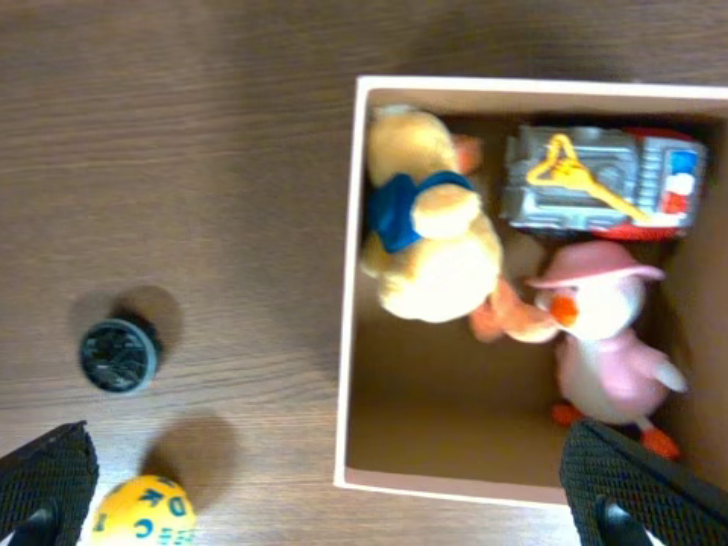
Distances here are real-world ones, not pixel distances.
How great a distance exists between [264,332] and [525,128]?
203 millimetres

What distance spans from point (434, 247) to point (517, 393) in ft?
0.444

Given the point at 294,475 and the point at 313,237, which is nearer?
the point at 313,237

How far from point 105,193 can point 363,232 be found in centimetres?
17.8

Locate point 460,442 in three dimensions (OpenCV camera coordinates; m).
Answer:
(0.055, 0.097, 0.285)

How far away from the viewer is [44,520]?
7.8 cm

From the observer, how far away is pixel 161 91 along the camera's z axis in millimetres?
308

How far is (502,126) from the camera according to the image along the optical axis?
0.300 metres

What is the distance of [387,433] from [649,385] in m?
0.143

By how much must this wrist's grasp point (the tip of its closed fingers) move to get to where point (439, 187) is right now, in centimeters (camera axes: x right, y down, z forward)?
(4.2, -7.4, 14.0)

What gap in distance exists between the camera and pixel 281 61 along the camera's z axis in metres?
0.302

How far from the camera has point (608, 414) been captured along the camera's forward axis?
282mm

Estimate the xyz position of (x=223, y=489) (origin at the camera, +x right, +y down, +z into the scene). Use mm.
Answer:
(-103, 158, 353)

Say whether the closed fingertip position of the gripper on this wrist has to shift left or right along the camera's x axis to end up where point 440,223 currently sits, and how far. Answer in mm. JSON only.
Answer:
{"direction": "right", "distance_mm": 42}

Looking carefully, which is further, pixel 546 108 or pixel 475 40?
pixel 475 40

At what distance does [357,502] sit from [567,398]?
162 mm

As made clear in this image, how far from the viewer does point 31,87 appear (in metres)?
0.311

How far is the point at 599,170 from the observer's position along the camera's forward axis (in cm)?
24.0

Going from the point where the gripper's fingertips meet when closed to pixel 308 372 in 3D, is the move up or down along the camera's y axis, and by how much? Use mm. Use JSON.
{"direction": "down", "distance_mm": 34}

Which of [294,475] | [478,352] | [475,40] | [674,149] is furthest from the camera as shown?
[294,475]

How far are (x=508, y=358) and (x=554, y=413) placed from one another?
0.044m

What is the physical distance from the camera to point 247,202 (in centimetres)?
31.8

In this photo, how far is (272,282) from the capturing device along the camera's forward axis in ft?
1.068

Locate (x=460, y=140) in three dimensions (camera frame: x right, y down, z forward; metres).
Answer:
(0.054, -0.075, 0.284)

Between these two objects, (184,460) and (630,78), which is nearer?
(630,78)

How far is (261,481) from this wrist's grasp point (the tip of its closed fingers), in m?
0.289

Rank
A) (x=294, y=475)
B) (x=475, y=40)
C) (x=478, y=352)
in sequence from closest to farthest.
(x=475, y=40)
(x=478, y=352)
(x=294, y=475)
